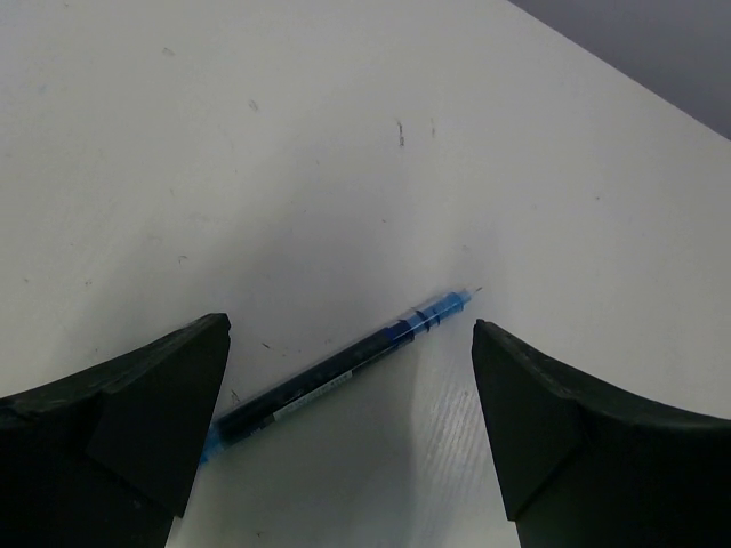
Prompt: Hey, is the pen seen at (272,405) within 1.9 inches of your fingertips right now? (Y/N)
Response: Y

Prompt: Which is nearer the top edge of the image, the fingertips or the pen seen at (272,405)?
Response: the fingertips

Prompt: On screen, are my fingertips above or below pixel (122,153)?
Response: below

